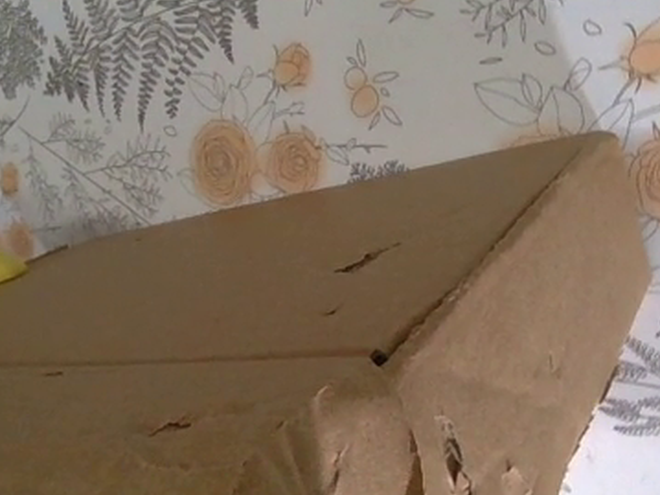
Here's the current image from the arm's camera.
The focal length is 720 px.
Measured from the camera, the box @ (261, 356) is 0.115 meters away.
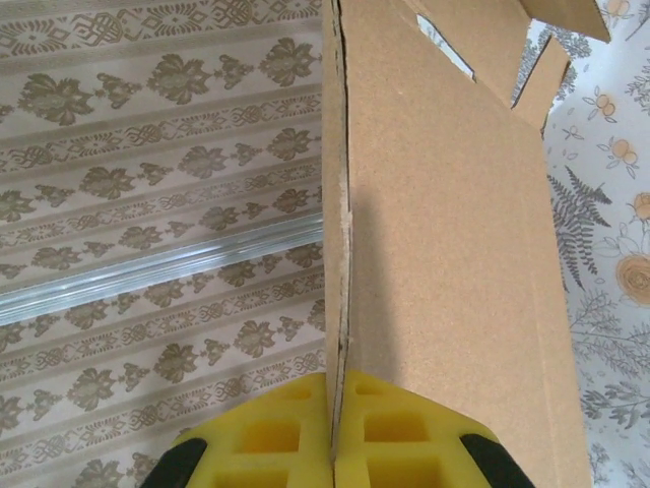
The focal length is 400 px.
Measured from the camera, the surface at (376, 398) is 0.077 meters away.
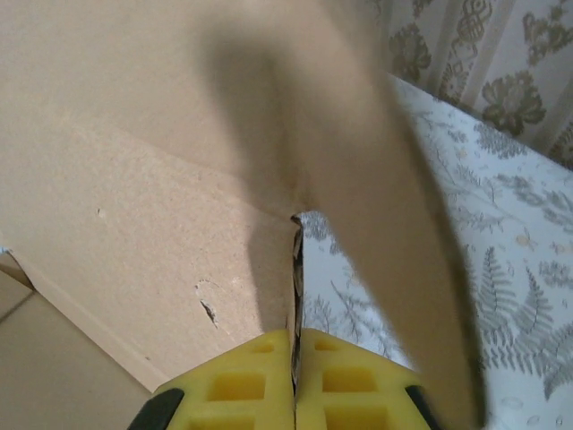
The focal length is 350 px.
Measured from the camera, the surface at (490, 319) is 0.258 meters away.
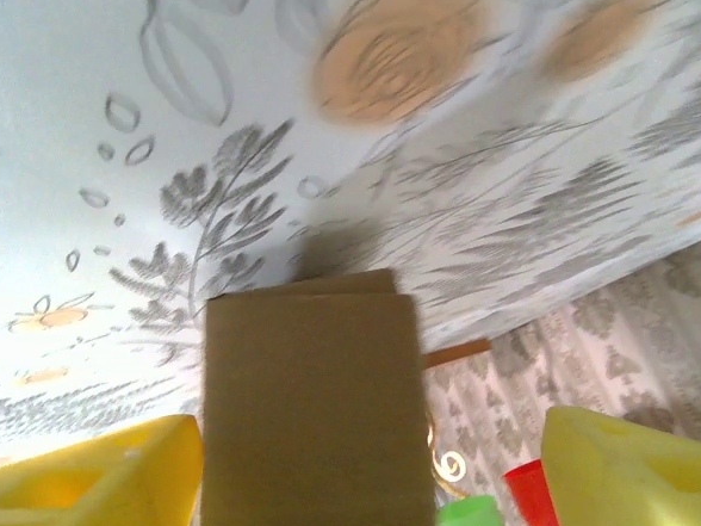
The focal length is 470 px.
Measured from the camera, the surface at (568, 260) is 0.289 meters away.
